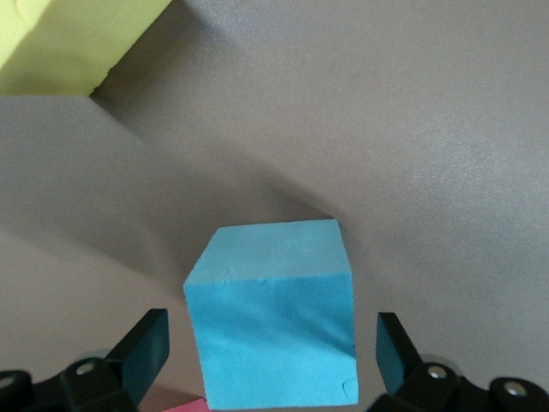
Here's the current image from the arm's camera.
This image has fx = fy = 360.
(1) In the image, going from the yellow cube at (x=65, y=27) to the blue cube at (x=274, y=325), is the direction up or down?
A) up B) down
Solution: B
(2) To line up with the gripper, should the yellow cube at (x=65, y=27) travel right or left across the picture?
A) left B) right
Solution: B
(3) Seen from the wrist camera, is moving the blue cube at (x=274, y=325) toward the yellow cube at (x=65, y=27) a move to the right or to the left?
A) left B) right
Solution: A
